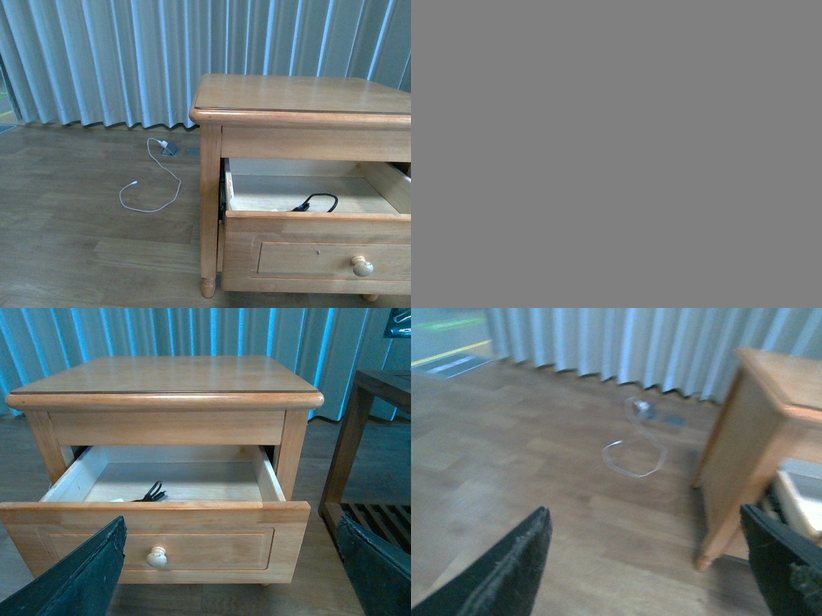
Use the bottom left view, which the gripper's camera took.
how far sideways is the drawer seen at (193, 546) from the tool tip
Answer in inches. Left: 1.0 inches
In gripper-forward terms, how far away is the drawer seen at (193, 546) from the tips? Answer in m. 0.156 meters
